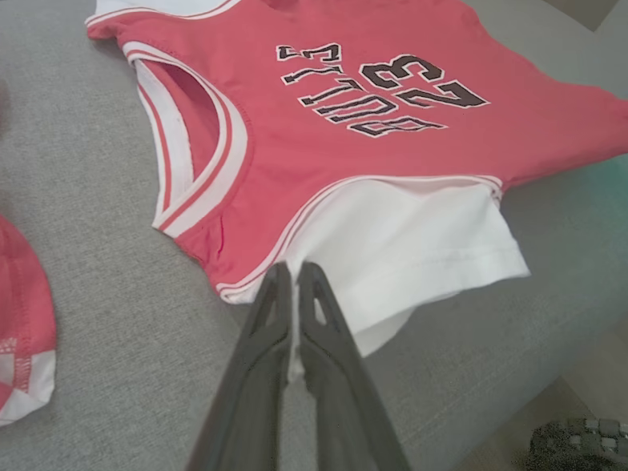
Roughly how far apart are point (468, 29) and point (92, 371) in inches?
19.18

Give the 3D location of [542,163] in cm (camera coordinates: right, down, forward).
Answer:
(14.6, -4.6, 25.6)

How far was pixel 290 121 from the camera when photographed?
0.896ft

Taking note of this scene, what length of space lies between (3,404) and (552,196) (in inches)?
15.33

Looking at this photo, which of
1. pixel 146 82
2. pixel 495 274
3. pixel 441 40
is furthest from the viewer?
pixel 441 40

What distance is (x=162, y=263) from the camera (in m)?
0.208

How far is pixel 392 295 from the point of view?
0.133 meters

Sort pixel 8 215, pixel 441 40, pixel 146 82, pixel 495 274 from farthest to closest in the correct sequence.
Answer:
pixel 441 40 > pixel 146 82 > pixel 8 215 > pixel 495 274

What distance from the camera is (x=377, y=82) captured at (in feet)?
1.107

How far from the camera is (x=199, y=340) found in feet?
0.641

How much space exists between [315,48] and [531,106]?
194 mm

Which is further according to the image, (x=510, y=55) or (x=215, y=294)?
(x=510, y=55)

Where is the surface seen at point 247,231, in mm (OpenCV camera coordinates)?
(-37, -2, 213)

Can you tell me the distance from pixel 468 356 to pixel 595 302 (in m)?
0.139

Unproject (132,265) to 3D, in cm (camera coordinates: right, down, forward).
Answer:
(-9.7, 1.6, 20.3)

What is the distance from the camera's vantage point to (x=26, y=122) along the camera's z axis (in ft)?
0.772

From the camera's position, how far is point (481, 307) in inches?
10.33

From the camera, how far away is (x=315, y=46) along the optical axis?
13.92 inches

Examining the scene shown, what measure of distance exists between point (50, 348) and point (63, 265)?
44mm

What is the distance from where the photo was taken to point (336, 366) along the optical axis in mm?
74

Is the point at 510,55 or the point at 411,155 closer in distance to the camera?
the point at 411,155

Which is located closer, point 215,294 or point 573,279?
point 215,294

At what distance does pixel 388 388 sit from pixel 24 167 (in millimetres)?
246
